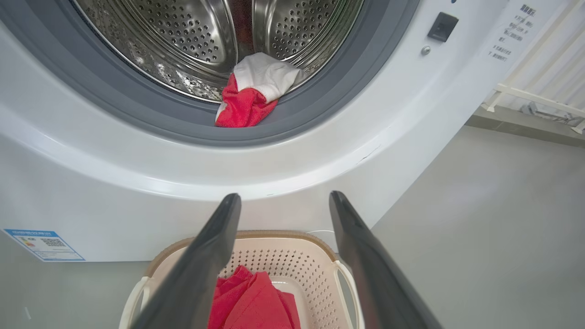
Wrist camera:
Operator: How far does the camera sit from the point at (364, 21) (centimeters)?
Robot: 20.5 centimeters
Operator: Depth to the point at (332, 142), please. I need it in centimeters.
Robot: 27.4 centimeters
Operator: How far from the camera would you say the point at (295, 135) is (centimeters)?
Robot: 26.3 centimeters
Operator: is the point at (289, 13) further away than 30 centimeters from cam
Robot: yes
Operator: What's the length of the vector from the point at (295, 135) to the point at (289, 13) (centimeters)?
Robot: 33.5 centimeters
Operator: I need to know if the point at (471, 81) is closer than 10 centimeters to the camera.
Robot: no
